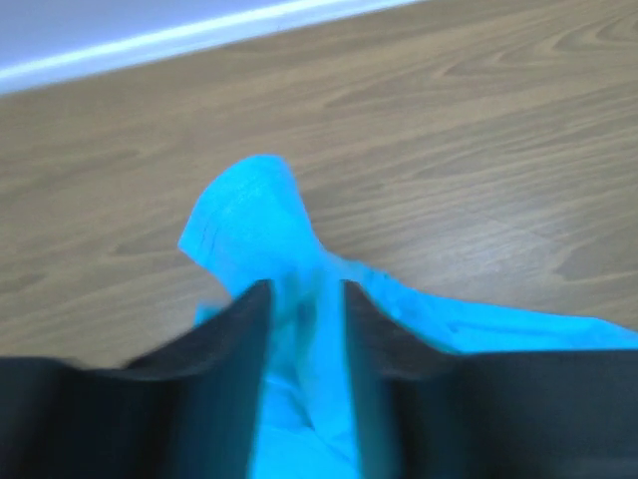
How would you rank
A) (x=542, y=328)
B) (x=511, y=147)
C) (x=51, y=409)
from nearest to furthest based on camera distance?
(x=51, y=409) → (x=542, y=328) → (x=511, y=147)

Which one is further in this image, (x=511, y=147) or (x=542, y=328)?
(x=511, y=147)

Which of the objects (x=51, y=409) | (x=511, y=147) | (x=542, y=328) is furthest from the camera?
(x=511, y=147)

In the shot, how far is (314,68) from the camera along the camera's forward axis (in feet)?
1.002

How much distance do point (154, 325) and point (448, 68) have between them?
0.298 metres

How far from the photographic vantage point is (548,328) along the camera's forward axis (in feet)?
0.902

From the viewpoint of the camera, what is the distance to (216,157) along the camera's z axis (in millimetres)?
297

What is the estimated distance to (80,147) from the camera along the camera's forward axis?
299 millimetres

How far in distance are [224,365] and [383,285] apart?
0.206 meters

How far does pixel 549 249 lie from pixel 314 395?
7.93 inches

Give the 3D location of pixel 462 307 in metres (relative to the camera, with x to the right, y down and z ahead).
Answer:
(0.100, 0.045, 0.277)

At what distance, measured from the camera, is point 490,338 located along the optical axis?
0.270 meters

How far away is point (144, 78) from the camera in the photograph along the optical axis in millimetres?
305

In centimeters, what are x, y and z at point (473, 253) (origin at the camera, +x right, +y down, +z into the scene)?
(11.2, 0.7, 28.8)

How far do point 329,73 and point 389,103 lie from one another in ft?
0.173

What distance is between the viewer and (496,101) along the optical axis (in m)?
0.302

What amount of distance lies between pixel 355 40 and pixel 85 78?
21.6cm

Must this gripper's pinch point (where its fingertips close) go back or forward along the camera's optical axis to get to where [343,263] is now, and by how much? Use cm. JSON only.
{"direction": "forward", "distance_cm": 12.9}

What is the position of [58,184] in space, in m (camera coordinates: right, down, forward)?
(-0.202, -0.047, 0.296)

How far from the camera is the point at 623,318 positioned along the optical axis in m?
0.282

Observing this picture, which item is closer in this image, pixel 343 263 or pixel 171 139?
pixel 343 263

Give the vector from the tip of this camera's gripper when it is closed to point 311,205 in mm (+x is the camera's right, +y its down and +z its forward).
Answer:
(-2, -46, 143)

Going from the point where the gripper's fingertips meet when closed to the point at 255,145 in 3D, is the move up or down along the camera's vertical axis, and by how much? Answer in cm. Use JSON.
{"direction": "up", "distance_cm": 9.3}

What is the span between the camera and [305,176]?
11.63 inches

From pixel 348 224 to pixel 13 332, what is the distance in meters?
0.259

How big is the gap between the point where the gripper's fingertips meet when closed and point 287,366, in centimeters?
13.3
